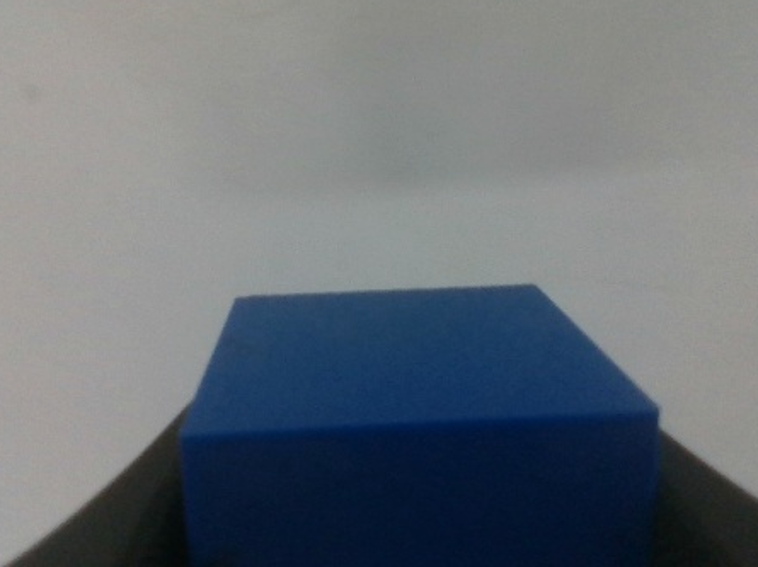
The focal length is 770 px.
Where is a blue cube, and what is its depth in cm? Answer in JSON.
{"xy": [421, 429], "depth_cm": 9.4}
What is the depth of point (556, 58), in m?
0.210
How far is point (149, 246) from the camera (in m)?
0.202
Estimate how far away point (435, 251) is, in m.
0.212
